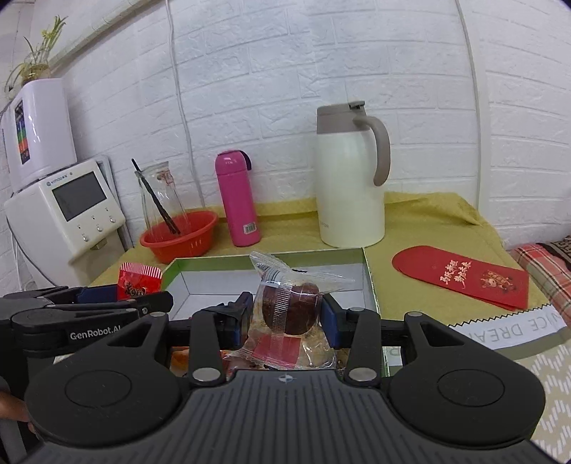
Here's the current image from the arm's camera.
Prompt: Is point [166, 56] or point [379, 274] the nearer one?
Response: point [379, 274]

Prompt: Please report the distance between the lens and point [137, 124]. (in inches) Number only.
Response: 22.5

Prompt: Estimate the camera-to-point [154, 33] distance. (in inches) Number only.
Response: 18.2

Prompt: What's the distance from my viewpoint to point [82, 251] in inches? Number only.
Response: 20.1

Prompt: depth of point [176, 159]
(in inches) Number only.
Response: 23.5

